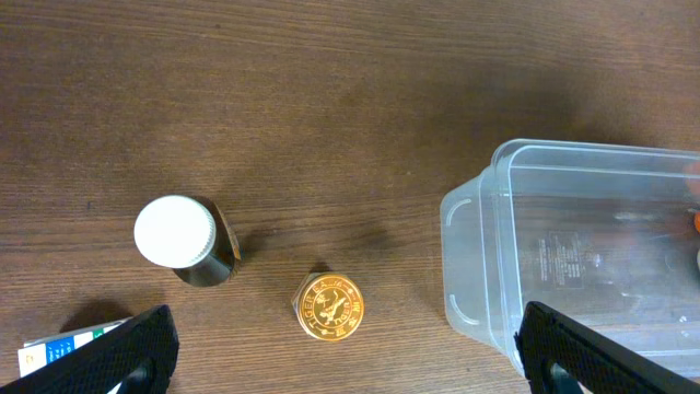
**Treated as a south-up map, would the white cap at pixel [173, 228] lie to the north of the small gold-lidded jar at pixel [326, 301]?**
No

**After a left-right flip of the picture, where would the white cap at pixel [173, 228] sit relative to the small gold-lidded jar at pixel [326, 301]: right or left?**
Right

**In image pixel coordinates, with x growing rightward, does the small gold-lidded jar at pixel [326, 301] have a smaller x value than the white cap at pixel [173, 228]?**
No

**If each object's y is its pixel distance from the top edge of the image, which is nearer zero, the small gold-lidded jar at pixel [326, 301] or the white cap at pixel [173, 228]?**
The white cap

